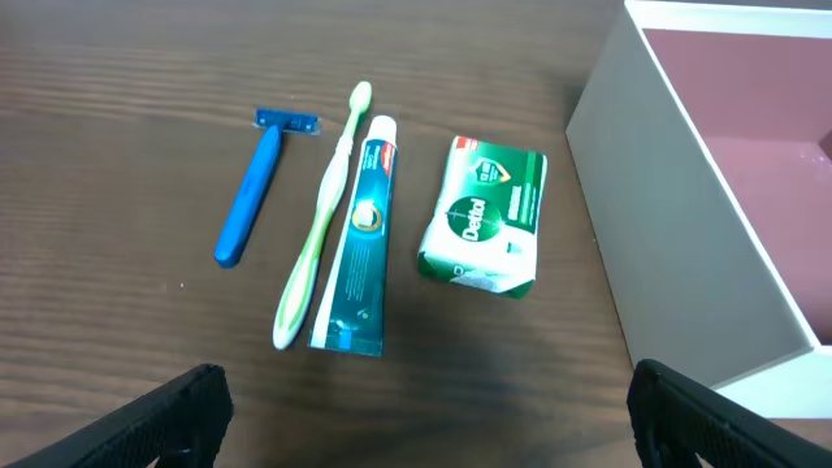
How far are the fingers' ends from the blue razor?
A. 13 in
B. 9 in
B.
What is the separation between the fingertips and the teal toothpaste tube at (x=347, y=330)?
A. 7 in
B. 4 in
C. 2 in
B.
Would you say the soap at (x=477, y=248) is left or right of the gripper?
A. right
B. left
A.
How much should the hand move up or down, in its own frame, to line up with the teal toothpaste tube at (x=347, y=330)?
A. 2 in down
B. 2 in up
A.
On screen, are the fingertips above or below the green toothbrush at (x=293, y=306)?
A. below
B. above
A.
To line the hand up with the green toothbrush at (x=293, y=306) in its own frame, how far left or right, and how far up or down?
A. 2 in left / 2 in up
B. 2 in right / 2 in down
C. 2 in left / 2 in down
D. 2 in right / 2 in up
C.
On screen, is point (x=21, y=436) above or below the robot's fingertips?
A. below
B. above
A.
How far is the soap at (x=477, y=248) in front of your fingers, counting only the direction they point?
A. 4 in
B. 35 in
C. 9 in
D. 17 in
A.
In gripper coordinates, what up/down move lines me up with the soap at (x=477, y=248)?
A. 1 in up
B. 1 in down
B.
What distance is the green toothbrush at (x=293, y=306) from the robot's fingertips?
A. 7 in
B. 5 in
B.
